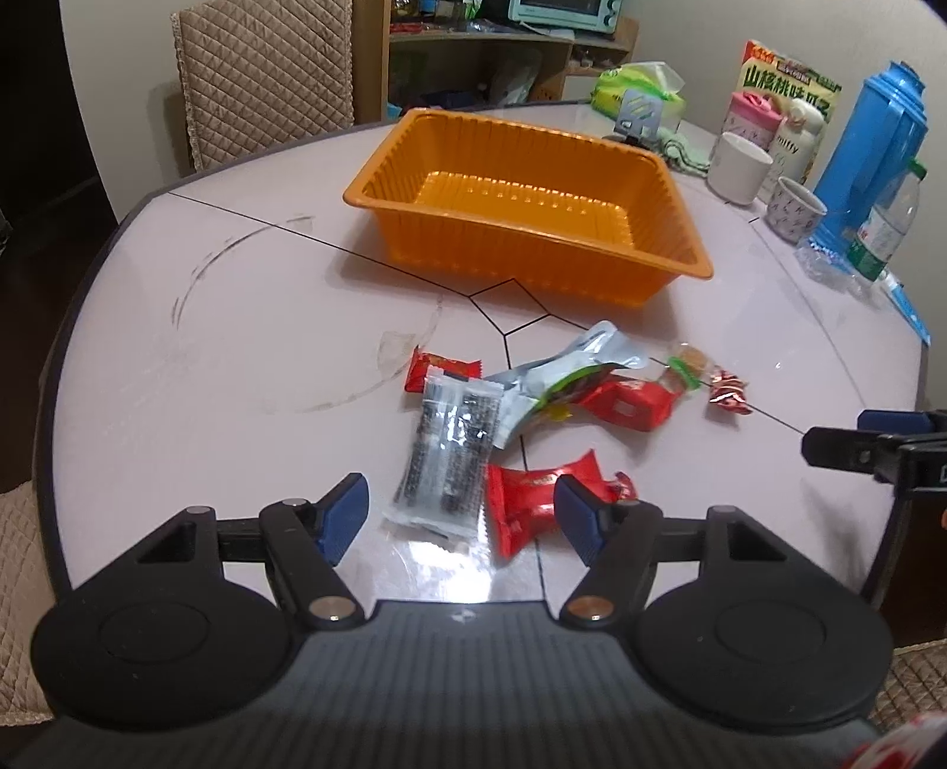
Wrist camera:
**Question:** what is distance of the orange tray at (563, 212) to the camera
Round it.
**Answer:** about 42 cm

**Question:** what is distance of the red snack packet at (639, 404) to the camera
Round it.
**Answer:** about 25 cm

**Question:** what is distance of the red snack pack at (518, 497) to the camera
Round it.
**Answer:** about 22 cm

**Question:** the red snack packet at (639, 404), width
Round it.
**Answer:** about 3 cm

